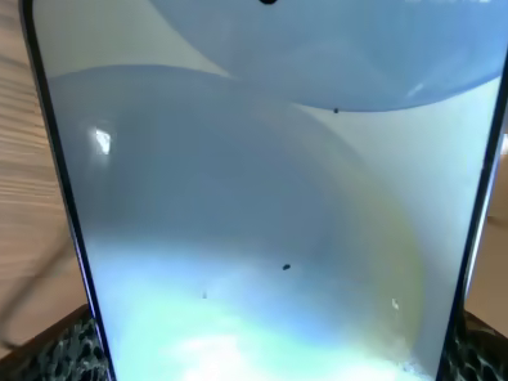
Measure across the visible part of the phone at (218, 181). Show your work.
True span ≈ 7.4 cm
Edge pixels: (61, 181), (491, 183)
Span in pixels = √((491 − 61)² + (183 − 181)²) = 430 px
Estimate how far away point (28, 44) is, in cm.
6.3
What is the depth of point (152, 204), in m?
0.07
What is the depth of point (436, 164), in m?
0.07
